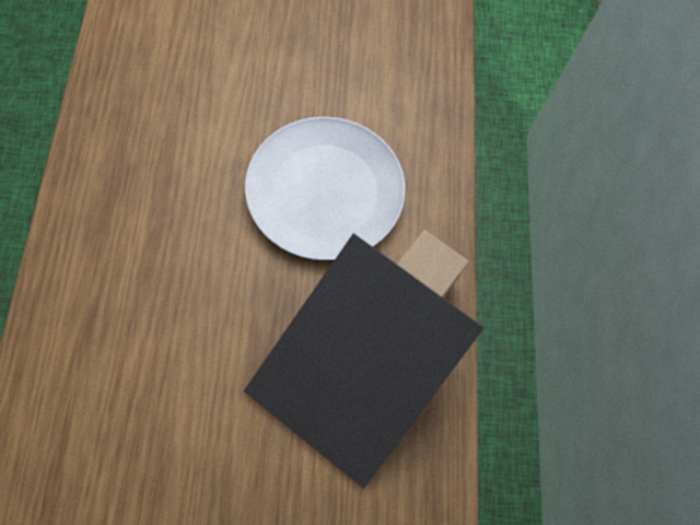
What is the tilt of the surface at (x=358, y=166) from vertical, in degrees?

90

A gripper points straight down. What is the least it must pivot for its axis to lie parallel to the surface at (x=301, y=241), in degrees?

68

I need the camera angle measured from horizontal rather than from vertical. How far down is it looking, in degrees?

69

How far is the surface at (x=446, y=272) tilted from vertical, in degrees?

90

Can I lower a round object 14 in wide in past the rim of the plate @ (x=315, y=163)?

no

